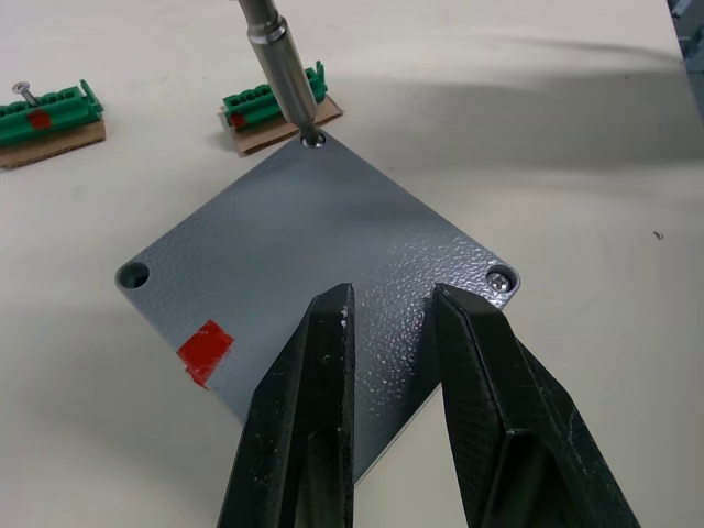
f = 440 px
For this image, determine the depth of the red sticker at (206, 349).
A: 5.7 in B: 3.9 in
B
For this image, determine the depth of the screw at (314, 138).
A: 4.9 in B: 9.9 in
A
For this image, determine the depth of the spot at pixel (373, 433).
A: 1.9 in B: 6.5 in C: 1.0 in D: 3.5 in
D
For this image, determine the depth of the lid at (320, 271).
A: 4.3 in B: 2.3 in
A
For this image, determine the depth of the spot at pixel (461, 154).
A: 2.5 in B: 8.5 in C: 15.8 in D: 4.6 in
B
